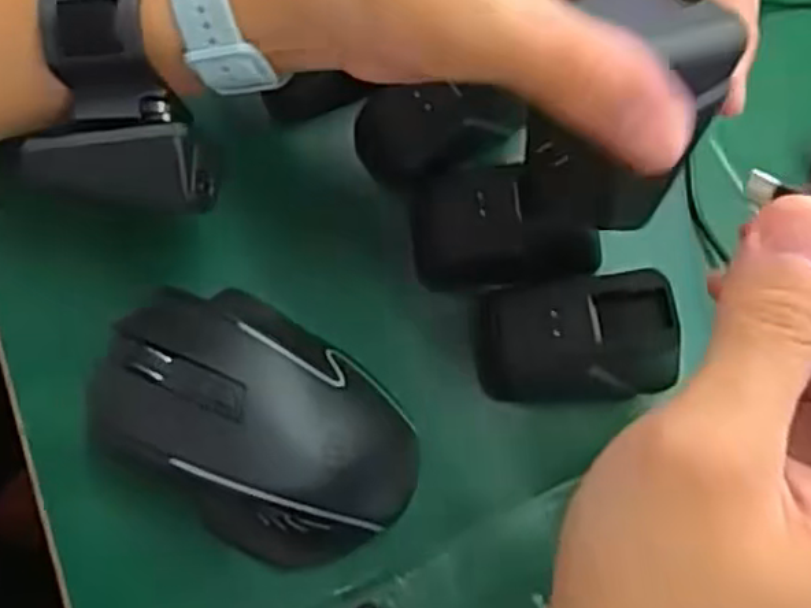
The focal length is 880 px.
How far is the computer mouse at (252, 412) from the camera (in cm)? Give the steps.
Opposite edges: (119, 320), (392, 525)
Real size ≈ 12.2 cm
Size in pixels = √((392 − 119)² + (525 − 320)²) = 341 px
Depth = focal length × real size / size in pixels = 880 × 12.2 / 341 = 31.5 cm
